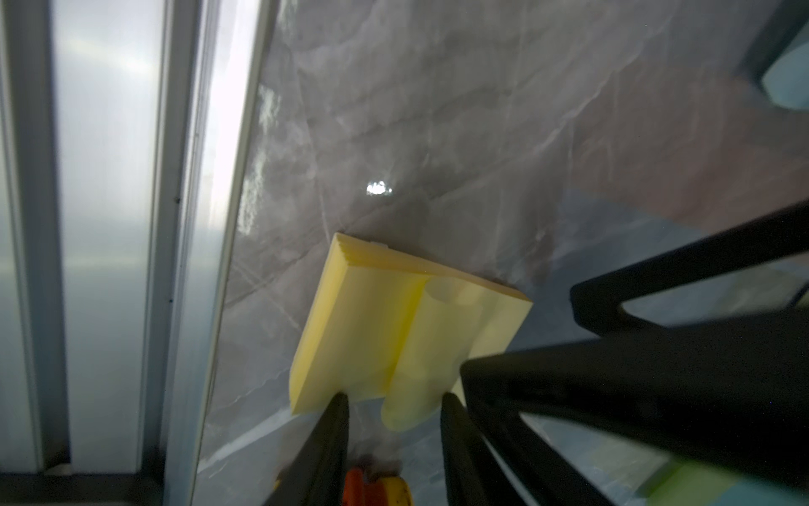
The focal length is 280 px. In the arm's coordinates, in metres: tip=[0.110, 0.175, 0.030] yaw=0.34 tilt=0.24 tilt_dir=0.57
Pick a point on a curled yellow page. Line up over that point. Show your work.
Curled yellow page: at (433, 350)
Spot straight below the gripper: (394, 393)
Gap right in the image: about 0.013 m
Gap up in the image: about 0.018 m
Image right, in the arm's axes = (cos(yaw), sin(yaw)) = (cos(0.34), sin(0.34)) = (0.943, 0.333)
Image up, in the arm's axes = (-sin(yaw), cos(yaw)) = (-0.333, 0.943)
Move = gap right * image right + gap up * image up = 0.013 * (0.943, 0.333) + 0.018 * (-0.333, 0.943) = (0.006, 0.021) m
Target = tip + move = (0.110, 0.175) + (0.006, 0.021) = (0.116, 0.196) m
Length of the move = sqrt(0.006^2 + 0.021^2) = 0.022 m
Lined up already (within 0.02 m)? 0.022 >= 0.02, so no
